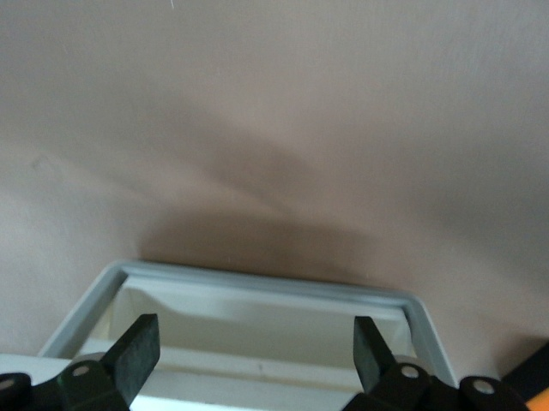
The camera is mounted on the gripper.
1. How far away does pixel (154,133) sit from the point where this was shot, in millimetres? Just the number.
250
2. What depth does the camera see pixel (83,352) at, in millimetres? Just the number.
232
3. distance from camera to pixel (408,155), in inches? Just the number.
9.3
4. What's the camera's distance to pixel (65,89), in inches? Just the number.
9.4
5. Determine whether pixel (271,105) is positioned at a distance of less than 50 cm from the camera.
yep
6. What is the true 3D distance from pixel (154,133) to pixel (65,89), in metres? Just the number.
0.069
